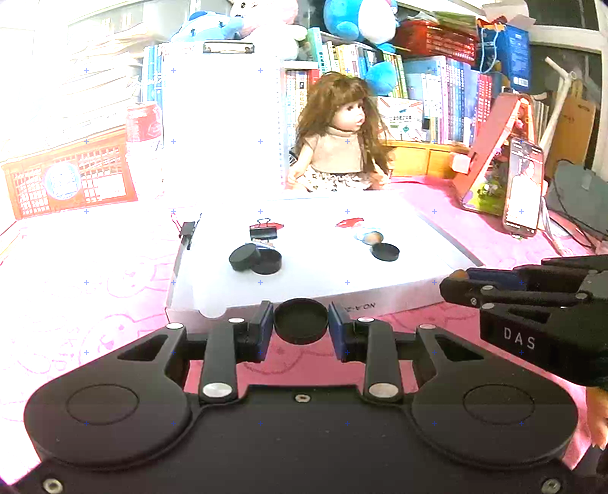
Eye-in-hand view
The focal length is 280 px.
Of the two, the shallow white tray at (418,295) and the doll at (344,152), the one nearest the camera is the shallow white tray.
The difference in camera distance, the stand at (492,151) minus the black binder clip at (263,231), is 6.5 cm.
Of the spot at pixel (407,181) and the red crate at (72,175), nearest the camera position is the red crate at (72,175).
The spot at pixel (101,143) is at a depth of 41.5 cm.
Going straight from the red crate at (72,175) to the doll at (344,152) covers 55.0 cm.
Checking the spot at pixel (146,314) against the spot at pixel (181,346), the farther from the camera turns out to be the spot at pixel (146,314).
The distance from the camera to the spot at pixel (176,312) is 19.0 cm.
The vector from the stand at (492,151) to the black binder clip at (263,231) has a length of 42.1 cm.
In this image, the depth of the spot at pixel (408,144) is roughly 58.4 cm.
